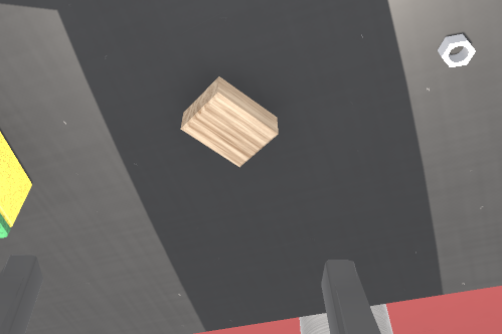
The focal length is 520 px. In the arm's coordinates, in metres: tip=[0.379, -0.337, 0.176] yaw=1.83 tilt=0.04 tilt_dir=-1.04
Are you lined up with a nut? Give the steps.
Nut: at (457, 57)
Going straight down, the gripper lands at: (210, 37)
Gap right in the image ≈ 0.116 m
Gap up in the image ≈ -0.005 m
Image right, in the arm's axes = (cos(yaw), sin(yaw)) = (cos(1.83), sin(1.83)) = (-0.256, 0.967)
Image up, in the arm's axes = (-sin(yaw), cos(yaw)) = (-0.967, -0.256)
Move = gap right × image right + gap up × image up = 0.116 × (-0.256, 0.967) + (-0.005) × (-0.967, -0.256) = (-0.025, 0.113) m
Target = tip + move = (0.379, -0.337) + (-0.025, 0.113) = (0.354, -0.224) m
Distance to move = √((-0.025)² + 0.113²) = 0.116 m
Lined up (within 0.02 m)? 0.116 ≥ 0.02, so no
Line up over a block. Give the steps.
Block: at (229, 123)
Going straight down, the gripper lands at: (210, 37)
Gap right in the image ≈ 0.011 m
Gap up in the image ≈ -0.038 m
Image right, in the arm's axes = (cos(yaw), sin(yaw)) = (cos(1.83), sin(1.83)) = (-0.256, 0.967)
Image up, in the arm's axes = (-sin(yaw), cos(yaw)) = (-0.967, -0.256)
Move = gap right × image right + gap up × image up = 0.011 × (-0.256, 0.967) + (-0.038) × (-0.967, -0.256) = (0.034, 0.020) m
Target = tip + move = (0.379, -0.337) + (0.034, 0.020) = (0.413, -0.317) m
Distance to move = √(0.034² + 0.020²) = 0.039 m
Lined up to begin with (within 0.02 m)? 0.039 ≥ 0.02, so no
